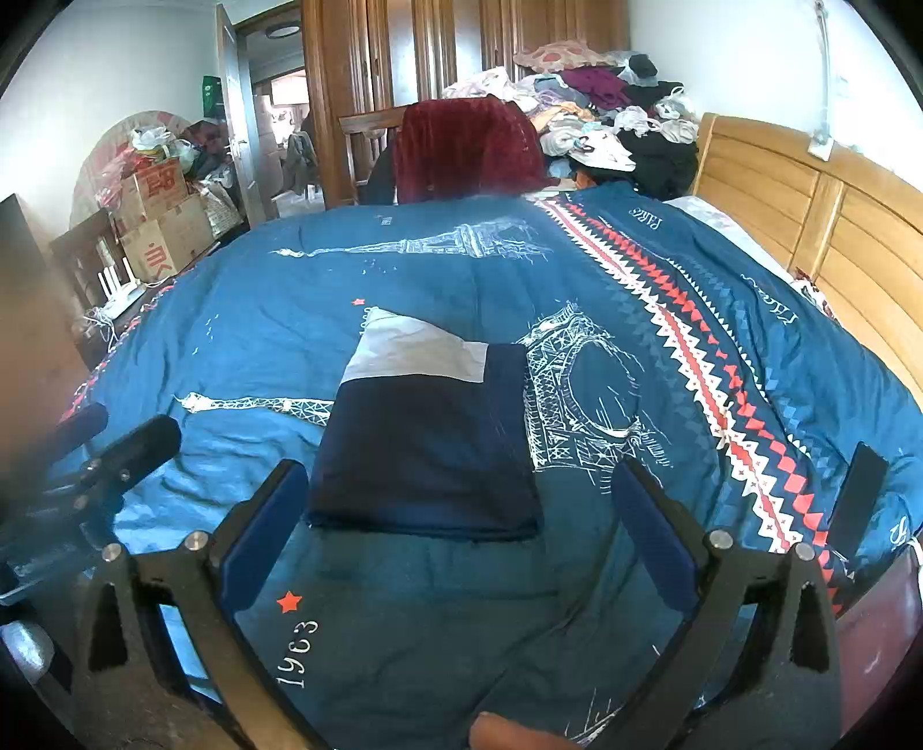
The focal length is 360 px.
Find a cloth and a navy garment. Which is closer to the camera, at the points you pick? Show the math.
Cloth: pixel (453, 147), depth ≈ 134.2 cm
Navy garment: pixel (415, 454), depth ≈ 39.3 cm
Compare the depths: 39.3 < 134.2
Closer to the camera: navy garment
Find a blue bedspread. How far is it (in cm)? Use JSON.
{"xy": [671, 352], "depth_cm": 51.4}
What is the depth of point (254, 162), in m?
2.132
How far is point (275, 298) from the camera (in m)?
0.731
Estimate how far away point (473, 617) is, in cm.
27.6
